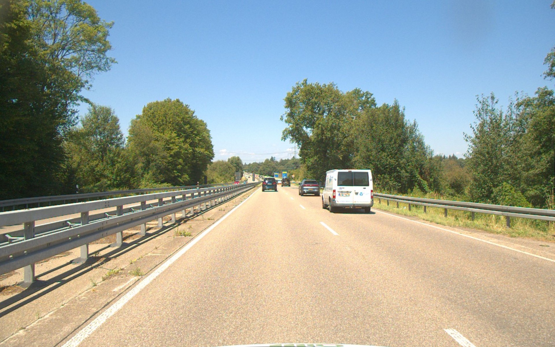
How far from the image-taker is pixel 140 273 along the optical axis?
767 centimetres

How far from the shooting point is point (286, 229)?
15.0 m

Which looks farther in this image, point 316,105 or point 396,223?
point 316,105

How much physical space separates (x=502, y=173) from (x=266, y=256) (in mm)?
21129

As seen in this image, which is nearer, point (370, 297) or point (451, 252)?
point (370, 297)

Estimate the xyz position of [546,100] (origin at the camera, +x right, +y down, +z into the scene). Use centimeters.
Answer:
(1974, -498, 3485)

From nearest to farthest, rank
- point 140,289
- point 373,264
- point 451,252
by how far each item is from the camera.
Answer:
point 140,289 → point 373,264 → point 451,252

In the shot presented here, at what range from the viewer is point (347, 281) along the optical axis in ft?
23.4

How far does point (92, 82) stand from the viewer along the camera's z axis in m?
40.4

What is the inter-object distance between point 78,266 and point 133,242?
11.3 feet

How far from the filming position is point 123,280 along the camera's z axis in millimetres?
6999

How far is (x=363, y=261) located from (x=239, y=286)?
307 cm

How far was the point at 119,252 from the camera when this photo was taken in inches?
396

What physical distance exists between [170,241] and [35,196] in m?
24.0

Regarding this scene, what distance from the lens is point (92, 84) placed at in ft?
132

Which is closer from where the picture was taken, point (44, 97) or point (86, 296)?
point (86, 296)

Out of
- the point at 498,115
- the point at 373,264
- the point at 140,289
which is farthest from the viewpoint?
the point at 498,115

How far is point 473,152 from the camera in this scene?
27139 millimetres

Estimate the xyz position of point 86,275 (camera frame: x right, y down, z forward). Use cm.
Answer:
(-319, 163, 761)

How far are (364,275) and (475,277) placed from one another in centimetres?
178

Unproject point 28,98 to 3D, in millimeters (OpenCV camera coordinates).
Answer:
(-15940, -4343, 29289)

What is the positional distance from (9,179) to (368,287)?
28.5 metres

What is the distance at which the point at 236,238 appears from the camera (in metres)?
12.4
